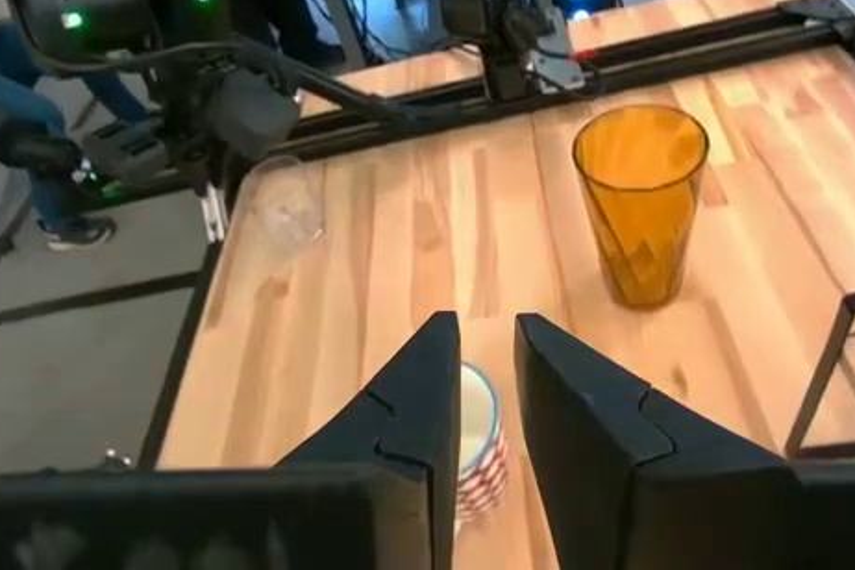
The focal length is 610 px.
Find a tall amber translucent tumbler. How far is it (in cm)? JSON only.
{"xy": [641, 147], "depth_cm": 45.9}
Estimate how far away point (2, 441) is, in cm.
167.6
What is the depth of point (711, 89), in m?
0.671
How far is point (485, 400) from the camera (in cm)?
37.6
